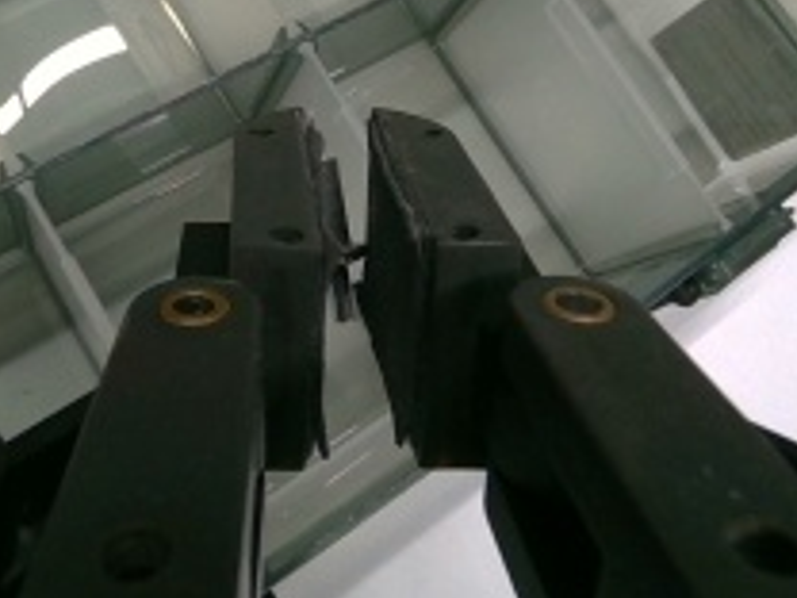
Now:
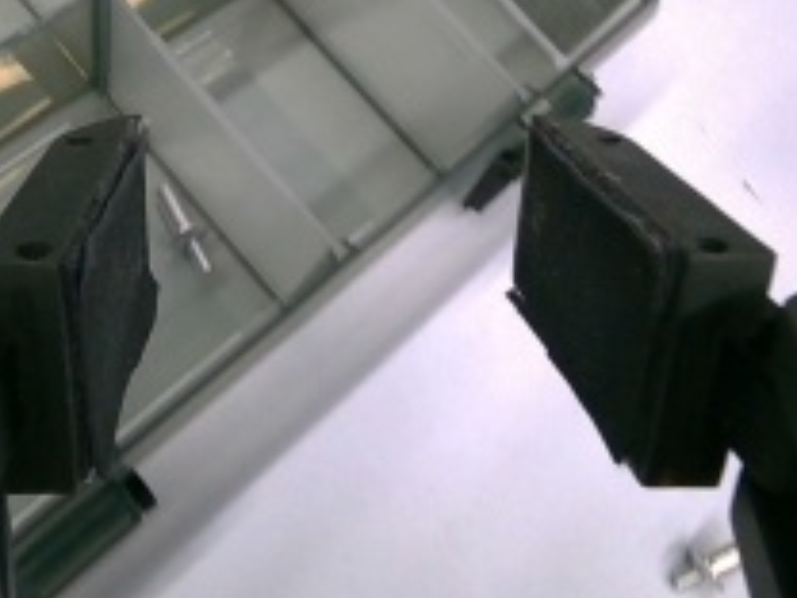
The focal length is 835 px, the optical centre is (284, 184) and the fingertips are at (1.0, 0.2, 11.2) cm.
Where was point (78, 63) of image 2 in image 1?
[237, 114]
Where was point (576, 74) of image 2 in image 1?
[776, 208]
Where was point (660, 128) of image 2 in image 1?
out of view
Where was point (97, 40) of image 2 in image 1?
[268, 94]
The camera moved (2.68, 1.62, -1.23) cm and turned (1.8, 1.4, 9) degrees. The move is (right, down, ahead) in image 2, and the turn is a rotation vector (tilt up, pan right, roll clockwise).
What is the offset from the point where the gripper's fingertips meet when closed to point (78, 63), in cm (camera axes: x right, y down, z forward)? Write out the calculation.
Same point in image 1: (237, 114)
Lens distortion: small
With the camera's turn undone = (237, 114) rotated by (-1.8, -1.4, -9) degrees = (208, 150)
Disparity in x = 208 - 78 = 130 px
Pixels from centre = 208 - 284 = -76 px
Depth = (focal length × move right - pixels from centre × move ahead) / disparity = (835 × 2.68 - (-76) × (-1.23)) / 130 = (2237.8 - 93.48) / 130 = 2144.32 / 130 = 16.5 cm
Right of the camera = (x - centre x) × depth / focal length = (78 - 284) × 16.5 / 835 = -4.1 cm
Down from the camera = (y - centre y) × depth / focal length = (63 - 184) × 16.5 / 835 = -2.4 cm
From the fingertips = (right, down, depth) - fingertips = (-4.1, -2.4, 16.5) - (1.0, 0.2, 11.2) = (-5.1, -2.6, 5.3) cm
Would the fingertips close on that exact spot? no
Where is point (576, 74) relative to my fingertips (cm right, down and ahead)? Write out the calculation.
Same point in image 1: (776, 208)
Lens distortion: small
With the camera's turn undone = (776, 208) rotated by (-1.8, -1.4, -9) degrees = (749, 159)
Disparity in x = 749 - 576 = 173 px
Pixels from centre = 749 - 284 = 465 px
Depth = (focal length × move right - pixels from centre × move ahead) / disparity = (835 × 2.68 - 465 × (-1.23)) / 173 = (2237.8 - (-571.95)) / 173 = 2809.75 / 173 = 16.2 cm
Right of the camera = (x - centre x) × depth / focal length = (576 - 284) × 16.2 / 835 = 5.7 cm
Down from the camera = (y - centre y) × depth / focal length = (74 - 184) × 16.2 / 835 = -2.1 cm
From the fingertips = (right, down, depth) - fingertips = (5.7, -2.1, 16.2) - (1.0, 0.2, 11.2) = (4.7, -2.3, 5.0) cm
Would the fingertips close on that exact spot? no
